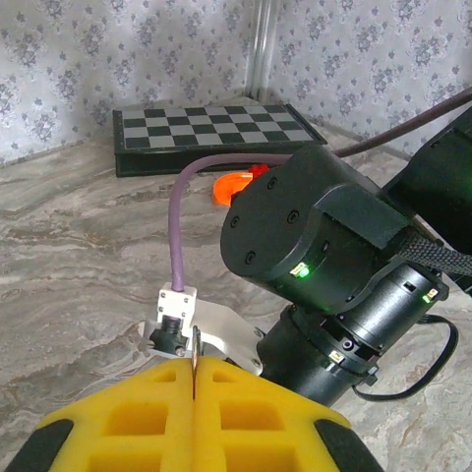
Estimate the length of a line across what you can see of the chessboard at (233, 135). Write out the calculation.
Physical span ≈ 35.0 cm
Endpoints: (115, 143), (315, 131)
Apparent span = √((315 - 115)² + (143 - 131)²) = 200 px
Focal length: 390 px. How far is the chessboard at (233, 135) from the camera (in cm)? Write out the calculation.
Distance from the camera = focal length · physical span / apparent span = 390 · 35.0 / 200 = 68.2 cm
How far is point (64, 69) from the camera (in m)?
0.660
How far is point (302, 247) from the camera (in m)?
0.159
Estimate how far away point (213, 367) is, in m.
0.083
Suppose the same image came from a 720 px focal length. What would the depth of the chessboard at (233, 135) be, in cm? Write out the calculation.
Distance from the camera = focal length · physical span / apparent span = 720 · 35.0 / 200 = 126.0 cm
